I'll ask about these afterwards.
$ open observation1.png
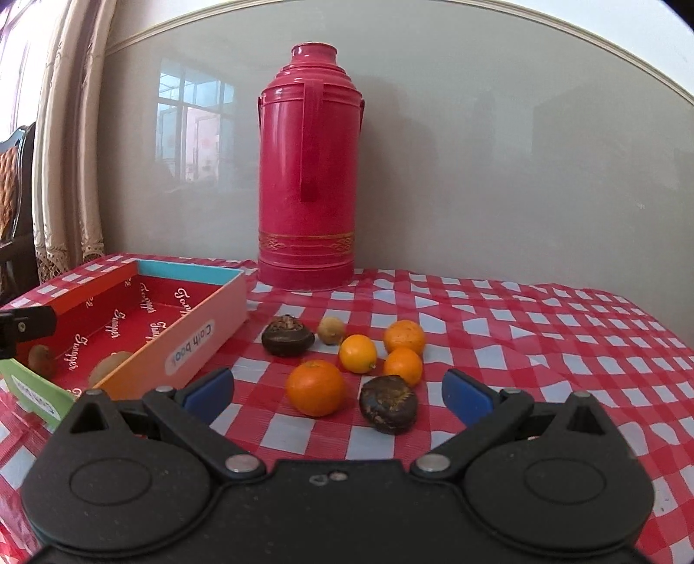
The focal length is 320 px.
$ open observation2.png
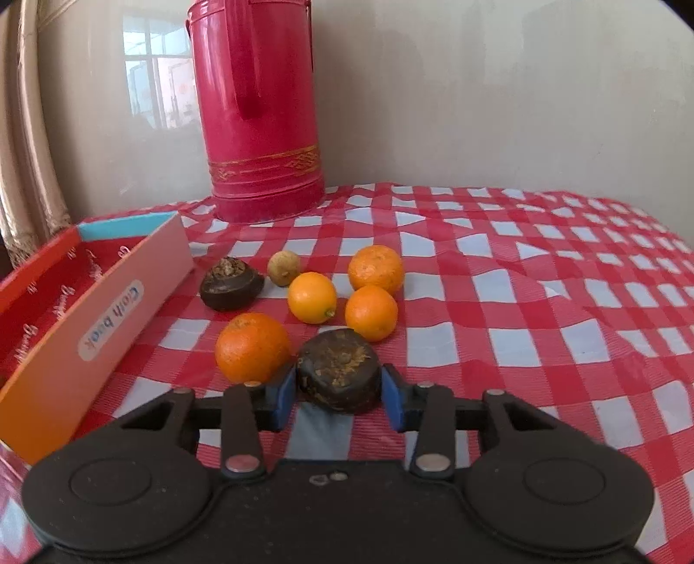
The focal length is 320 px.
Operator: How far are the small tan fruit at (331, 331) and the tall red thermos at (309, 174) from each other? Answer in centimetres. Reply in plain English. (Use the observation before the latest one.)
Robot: ~19.1 cm
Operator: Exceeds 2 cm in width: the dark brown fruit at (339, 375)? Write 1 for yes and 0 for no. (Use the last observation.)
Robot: 1
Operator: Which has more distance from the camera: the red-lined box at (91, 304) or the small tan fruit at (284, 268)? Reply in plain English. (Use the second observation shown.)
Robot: Looks like the small tan fruit.
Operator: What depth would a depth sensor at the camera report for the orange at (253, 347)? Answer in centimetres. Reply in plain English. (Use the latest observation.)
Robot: The orange at (253, 347) sits about 15.3 cm away.
